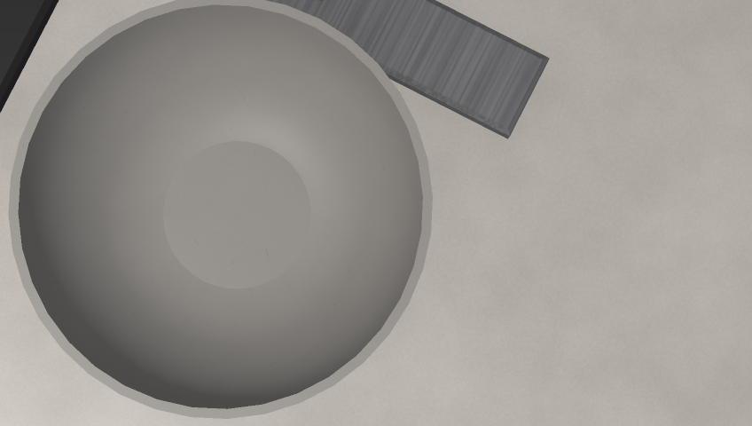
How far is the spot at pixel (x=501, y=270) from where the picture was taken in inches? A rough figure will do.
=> 19
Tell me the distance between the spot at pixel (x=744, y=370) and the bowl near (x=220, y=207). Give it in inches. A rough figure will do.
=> 7
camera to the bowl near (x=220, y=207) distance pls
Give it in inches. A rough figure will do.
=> 18
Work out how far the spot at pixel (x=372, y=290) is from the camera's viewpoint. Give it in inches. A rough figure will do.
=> 18
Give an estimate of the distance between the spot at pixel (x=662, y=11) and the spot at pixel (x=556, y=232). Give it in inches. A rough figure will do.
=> 3
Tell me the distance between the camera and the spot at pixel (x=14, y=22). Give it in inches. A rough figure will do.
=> 18
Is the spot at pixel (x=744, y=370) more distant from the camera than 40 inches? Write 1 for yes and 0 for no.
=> 0
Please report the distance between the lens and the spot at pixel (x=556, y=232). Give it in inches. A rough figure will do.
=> 19
